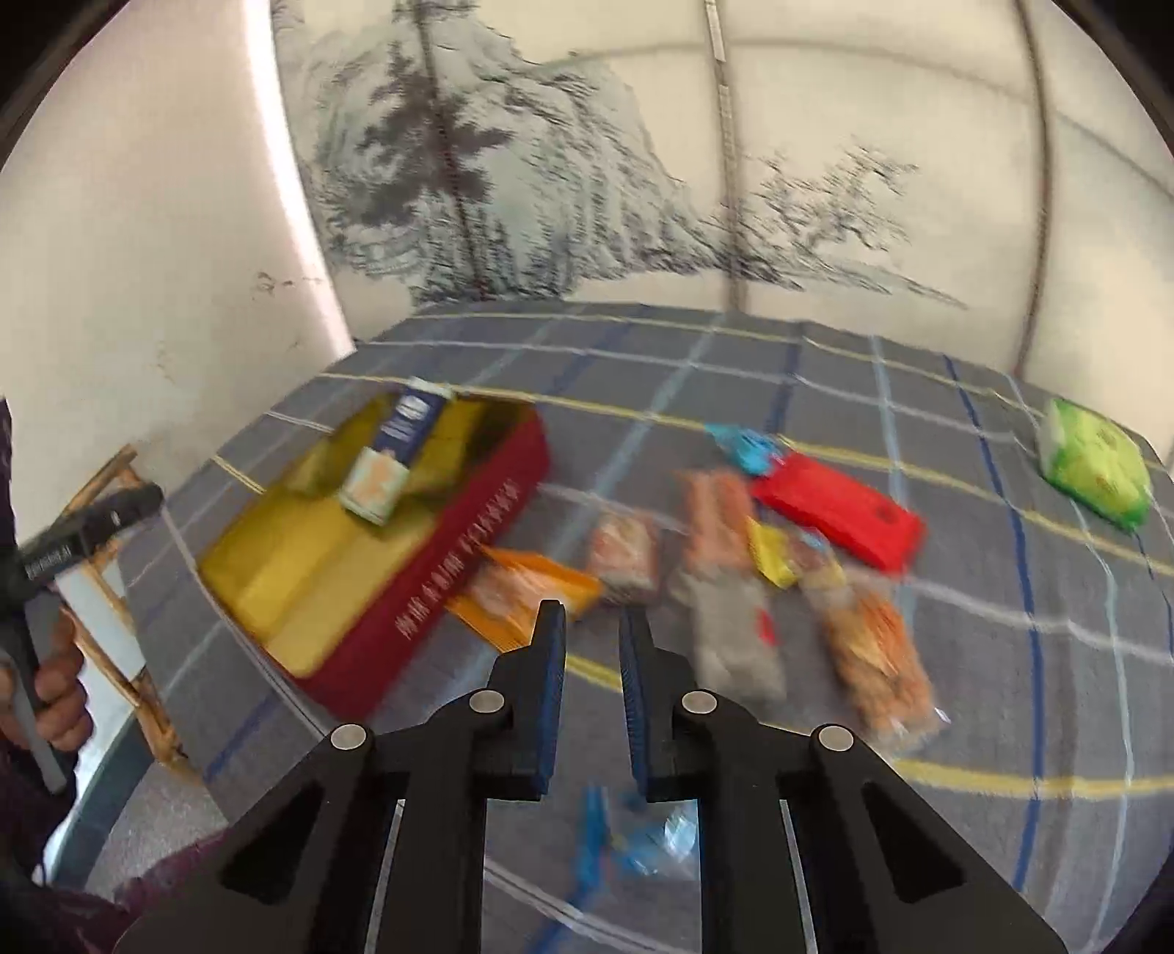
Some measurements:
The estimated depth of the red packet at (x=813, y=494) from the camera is 264 mm.
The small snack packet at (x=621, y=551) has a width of 37 mm.
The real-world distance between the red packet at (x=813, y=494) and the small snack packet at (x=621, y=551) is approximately 132 mm.
